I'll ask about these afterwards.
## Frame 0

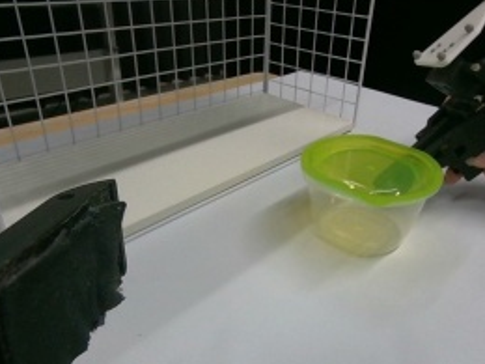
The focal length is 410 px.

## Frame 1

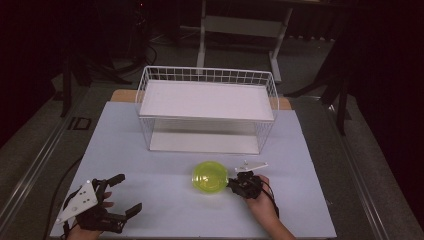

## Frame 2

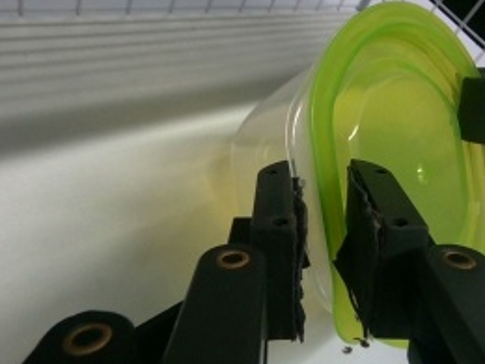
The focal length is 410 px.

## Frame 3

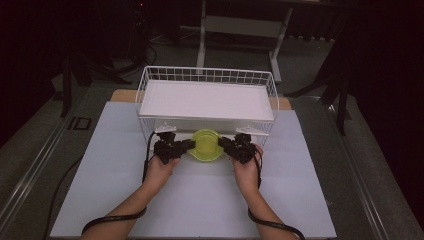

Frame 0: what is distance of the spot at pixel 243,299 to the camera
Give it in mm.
257
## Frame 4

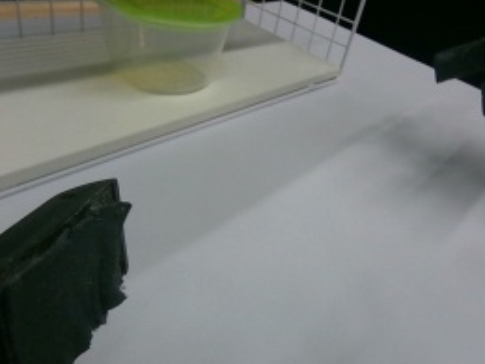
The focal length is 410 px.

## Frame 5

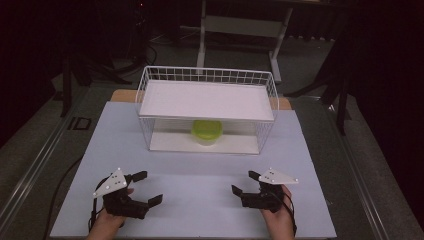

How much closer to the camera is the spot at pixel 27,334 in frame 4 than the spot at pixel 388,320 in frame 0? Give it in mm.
181
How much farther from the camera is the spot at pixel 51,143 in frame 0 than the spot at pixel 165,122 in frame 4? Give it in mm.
135
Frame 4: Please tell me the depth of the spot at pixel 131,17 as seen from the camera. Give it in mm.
260
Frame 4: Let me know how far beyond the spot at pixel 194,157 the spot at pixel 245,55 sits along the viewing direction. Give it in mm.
126
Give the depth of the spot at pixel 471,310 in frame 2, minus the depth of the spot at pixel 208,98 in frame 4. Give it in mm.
-265
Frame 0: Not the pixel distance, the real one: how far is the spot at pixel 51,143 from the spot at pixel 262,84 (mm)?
341
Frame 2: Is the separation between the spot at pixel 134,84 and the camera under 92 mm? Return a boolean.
False
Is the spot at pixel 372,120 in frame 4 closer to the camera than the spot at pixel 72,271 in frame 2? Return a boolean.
False
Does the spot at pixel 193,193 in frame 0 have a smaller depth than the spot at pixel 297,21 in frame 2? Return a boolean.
False
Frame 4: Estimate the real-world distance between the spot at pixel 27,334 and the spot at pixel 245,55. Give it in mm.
376
